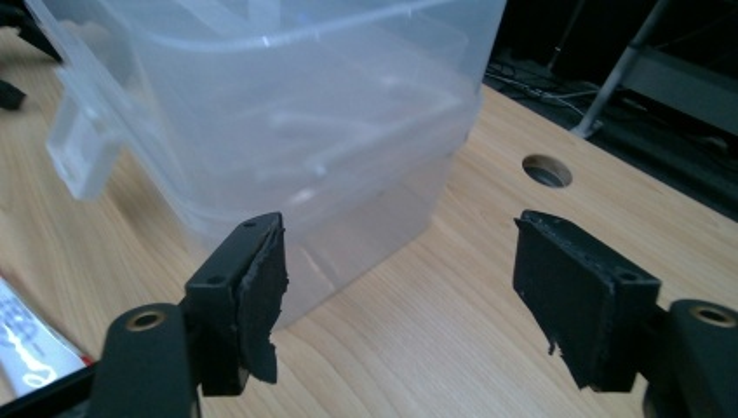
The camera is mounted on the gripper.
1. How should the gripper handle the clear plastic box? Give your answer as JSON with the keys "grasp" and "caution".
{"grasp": "pinch the rim or one thin side wall between the fingers", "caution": "use gentle force so the plastic doesn't crack, and avoid pulling on the side latch"}
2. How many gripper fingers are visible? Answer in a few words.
Two gripper fingers.
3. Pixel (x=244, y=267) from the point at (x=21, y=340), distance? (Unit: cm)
Around 21.4 centimeters.
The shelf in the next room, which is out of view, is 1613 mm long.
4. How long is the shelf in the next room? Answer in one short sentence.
The shelf in the next room is 1613 mm long.
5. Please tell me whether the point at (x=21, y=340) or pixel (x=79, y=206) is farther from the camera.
Pixel (x=79, y=206).
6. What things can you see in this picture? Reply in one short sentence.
A clear plastic box, a wooden-topped table with a round hole, two black gripper fingers, some cables and a metal leg are in view.
